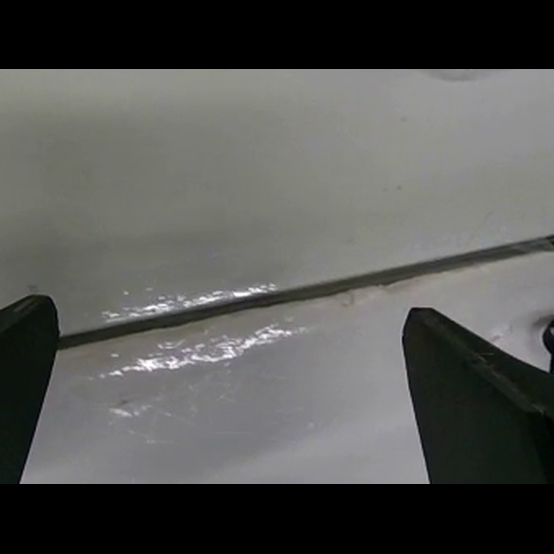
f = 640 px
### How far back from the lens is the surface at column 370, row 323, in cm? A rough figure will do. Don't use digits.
Twenty-seven centimetres

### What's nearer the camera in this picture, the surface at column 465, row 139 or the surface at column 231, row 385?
The surface at column 231, row 385

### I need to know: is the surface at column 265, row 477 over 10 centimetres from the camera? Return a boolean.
True

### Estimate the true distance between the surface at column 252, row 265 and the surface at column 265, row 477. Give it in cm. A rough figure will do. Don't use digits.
Nine centimetres

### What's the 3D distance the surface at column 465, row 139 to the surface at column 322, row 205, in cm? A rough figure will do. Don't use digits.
Eight centimetres

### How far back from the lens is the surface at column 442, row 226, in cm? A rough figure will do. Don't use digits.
Twenty-eight centimetres

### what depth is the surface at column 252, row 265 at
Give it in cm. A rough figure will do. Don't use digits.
Twenty-three centimetres

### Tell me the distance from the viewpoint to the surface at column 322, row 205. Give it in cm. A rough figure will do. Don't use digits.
Twenty-four centimetres

